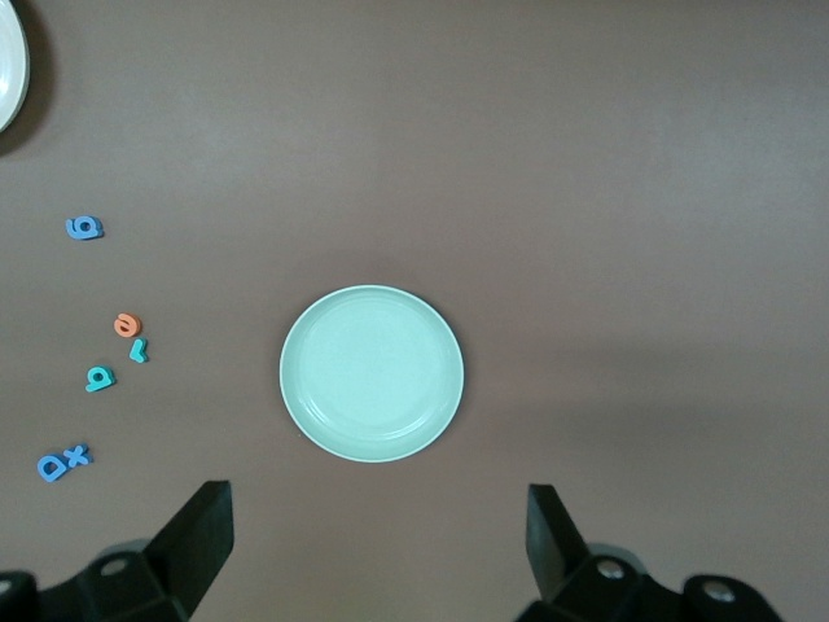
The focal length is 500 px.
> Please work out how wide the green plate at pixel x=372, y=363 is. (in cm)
19.8 centimetres, roughly.
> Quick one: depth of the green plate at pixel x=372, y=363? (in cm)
55.7 centimetres, roughly.
